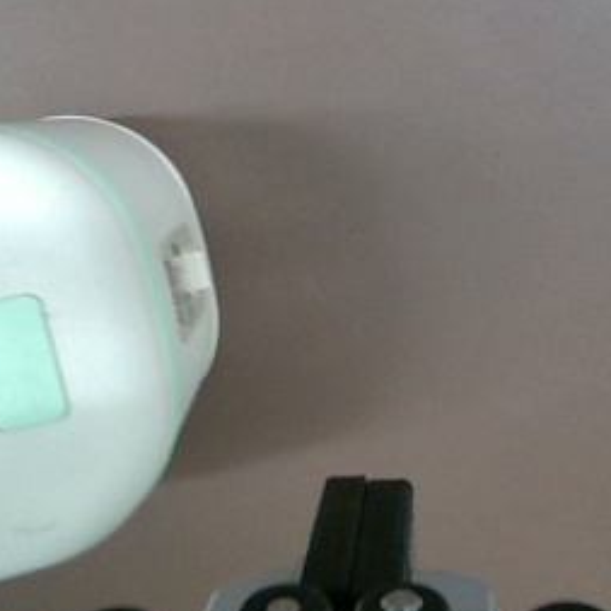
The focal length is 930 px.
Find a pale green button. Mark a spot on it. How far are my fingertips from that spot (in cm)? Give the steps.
Where the fingertips would meet: pixel (375, 505), depth ~ 15.5 cm
Pale green button: pixel (22, 390), depth ~ 30.8 cm
Forward = object depth - fingertip depth = 30.8 - 15.5 = 15.3 cm
Right of the fingertips ~ -12.7 cm
Down from the fingertips ~ 1.5 cm
Distance = sqrt(forward**2 + right**2 + down**2) = sqrt(15.3**2 + (-12.7)**2 + 1.5**2) = 19.9 cm
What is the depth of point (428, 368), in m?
0.503
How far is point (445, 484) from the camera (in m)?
0.512
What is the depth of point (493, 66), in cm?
48.5
